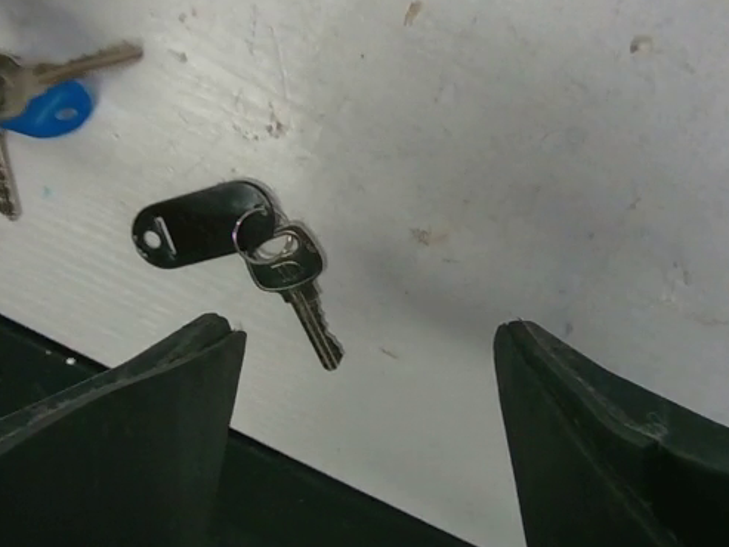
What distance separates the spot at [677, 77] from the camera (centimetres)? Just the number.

17.3

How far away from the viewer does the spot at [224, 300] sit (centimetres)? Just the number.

21.5

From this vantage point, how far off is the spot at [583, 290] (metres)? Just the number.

0.200

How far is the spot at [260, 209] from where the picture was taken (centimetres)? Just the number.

19.8

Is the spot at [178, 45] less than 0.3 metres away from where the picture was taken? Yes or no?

Yes

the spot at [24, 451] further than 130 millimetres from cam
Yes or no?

No

